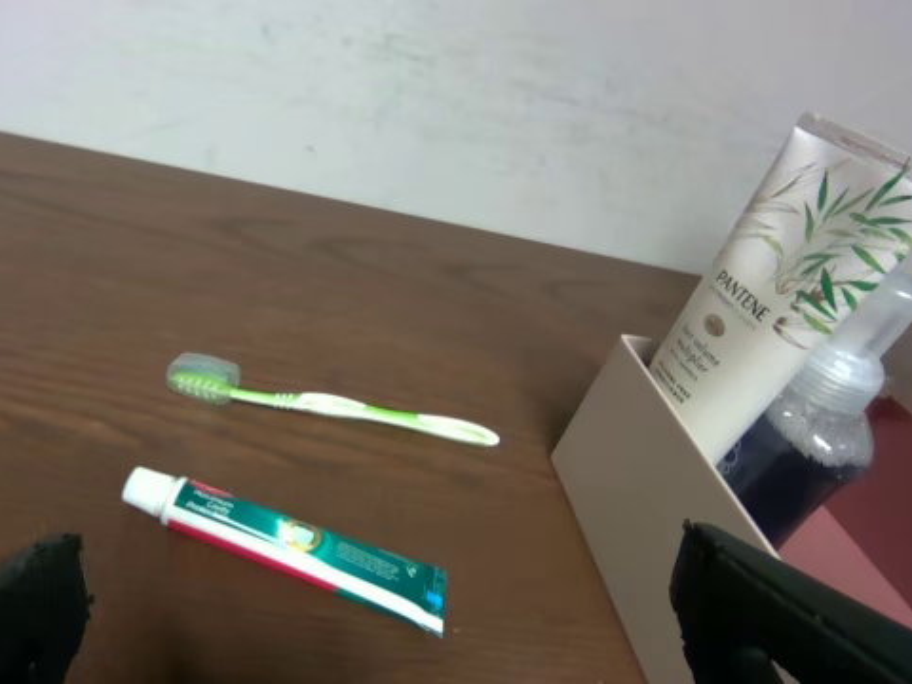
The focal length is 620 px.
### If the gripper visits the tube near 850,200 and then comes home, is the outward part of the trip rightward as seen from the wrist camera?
Yes

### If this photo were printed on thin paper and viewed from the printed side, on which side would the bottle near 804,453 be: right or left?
Right

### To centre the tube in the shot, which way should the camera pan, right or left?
Right

